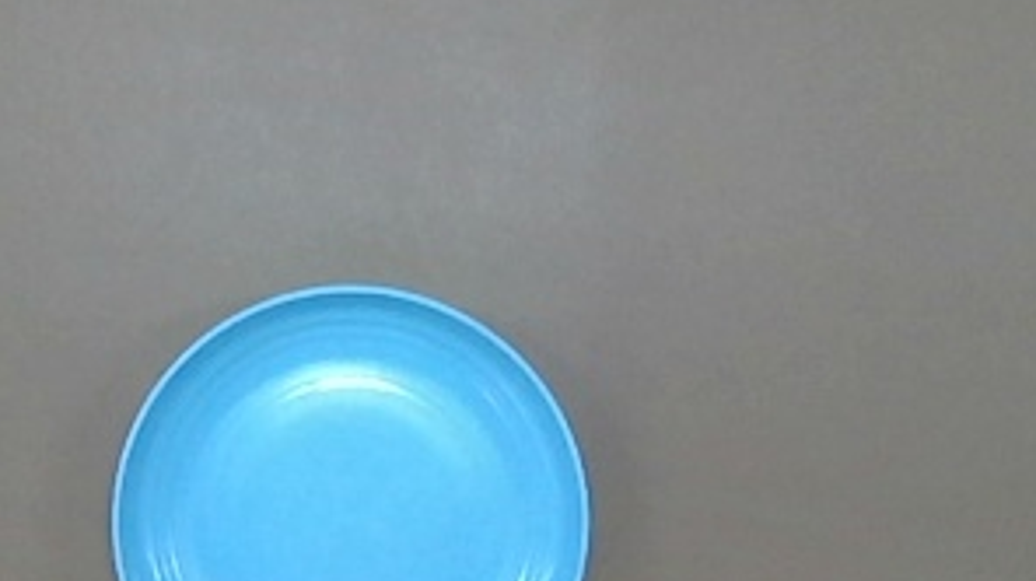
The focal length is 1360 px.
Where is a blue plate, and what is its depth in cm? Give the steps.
Position in the image: (355, 526)
Opposite edges: (113, 525), (589, 525)
Size in pixels = 589 − 113 = 476 px
True size ≈ 19.9 cm
Depth = focal length × true size ÷ size in pixels = 1360 × 19.9 ÷ 476 = 56.9 cm
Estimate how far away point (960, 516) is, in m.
0.59
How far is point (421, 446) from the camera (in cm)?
58.3
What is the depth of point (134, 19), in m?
0.59
